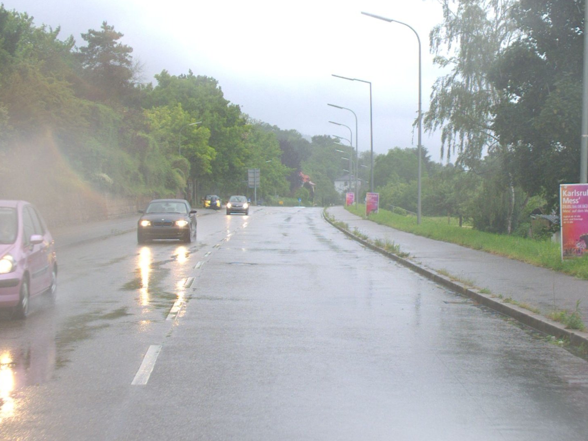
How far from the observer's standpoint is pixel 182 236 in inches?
1782

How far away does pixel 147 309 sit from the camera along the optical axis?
1900cm

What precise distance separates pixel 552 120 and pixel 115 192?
37.9 meters

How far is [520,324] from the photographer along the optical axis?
18014 mm

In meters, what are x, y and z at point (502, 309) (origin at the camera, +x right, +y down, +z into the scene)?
(3.01, 1.28, 20.25)

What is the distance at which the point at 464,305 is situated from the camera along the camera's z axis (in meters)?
21.1

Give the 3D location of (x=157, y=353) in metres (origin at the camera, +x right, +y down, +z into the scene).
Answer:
(-1.37, 1.34, 14.08)

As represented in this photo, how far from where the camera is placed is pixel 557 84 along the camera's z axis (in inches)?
1727

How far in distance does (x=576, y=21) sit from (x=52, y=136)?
17.3 m

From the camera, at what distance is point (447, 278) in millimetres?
26681

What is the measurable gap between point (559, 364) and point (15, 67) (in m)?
36.0

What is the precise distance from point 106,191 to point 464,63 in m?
22.9

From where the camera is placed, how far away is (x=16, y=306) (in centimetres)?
1746

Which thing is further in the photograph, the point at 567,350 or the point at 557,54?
the point at 557,54

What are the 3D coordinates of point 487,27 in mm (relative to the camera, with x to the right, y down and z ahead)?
(10307, -10220, 74677)

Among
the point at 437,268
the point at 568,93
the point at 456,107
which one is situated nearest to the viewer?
the point at 437,268

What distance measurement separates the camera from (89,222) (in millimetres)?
62357

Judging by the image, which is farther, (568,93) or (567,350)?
(568,93)

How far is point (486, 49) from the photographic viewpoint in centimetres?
7479

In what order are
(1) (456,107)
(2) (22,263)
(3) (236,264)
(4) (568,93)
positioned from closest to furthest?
(2) (22,263), (3) (236,264), (4) (568,93), (1) (456,107)

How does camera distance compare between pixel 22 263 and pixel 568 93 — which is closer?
pixel 22 263

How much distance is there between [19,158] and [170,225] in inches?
213

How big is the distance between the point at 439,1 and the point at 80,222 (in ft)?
83.2
